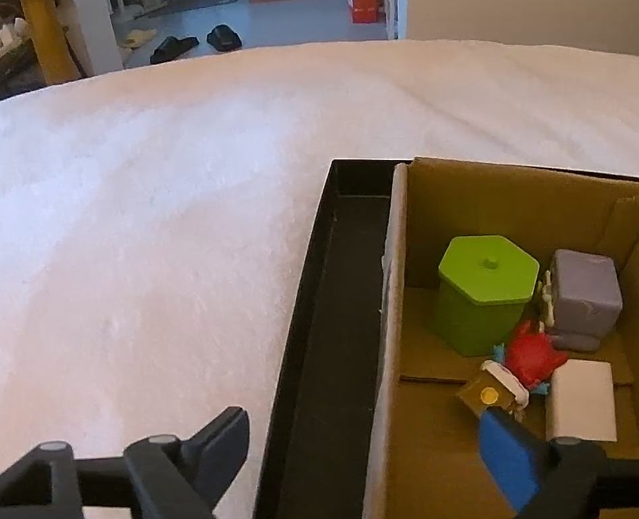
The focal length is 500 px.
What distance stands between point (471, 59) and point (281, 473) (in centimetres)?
59.3

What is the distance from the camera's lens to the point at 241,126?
0.535 metres

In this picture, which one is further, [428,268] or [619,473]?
[428,268]

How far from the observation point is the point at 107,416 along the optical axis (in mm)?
286

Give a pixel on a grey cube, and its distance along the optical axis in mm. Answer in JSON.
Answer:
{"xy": [582, 295], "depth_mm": 247}

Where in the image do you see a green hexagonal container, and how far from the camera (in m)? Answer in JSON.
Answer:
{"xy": [481, 301], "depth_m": 0.242}

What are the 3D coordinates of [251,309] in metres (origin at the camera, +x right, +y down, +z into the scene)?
(-0.046, 0.033, 0.335)

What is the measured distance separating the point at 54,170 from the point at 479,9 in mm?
1433

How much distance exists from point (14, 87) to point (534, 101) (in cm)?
138.6

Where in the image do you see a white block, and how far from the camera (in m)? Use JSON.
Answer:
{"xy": [582, 411], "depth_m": 0.223}

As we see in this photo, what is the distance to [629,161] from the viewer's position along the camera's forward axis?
434 mm

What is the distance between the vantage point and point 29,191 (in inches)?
19.96

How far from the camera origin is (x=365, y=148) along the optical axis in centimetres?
47.6

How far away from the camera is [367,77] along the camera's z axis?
60.1 centimetres

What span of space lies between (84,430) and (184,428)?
7.2 centimetres

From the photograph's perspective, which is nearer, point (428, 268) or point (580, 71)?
point (428, 268)

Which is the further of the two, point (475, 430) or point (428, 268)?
point (428, 268)

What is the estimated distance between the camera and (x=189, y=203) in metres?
0.440

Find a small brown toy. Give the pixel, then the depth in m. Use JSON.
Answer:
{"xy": [490, 393], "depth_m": 0.238}

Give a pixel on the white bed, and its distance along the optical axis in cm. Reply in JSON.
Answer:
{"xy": [104, 254], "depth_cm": 40.1}

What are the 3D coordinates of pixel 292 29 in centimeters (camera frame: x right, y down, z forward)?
(-14.5, -106.9, 215.3)

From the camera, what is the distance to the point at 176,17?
2.592 meters
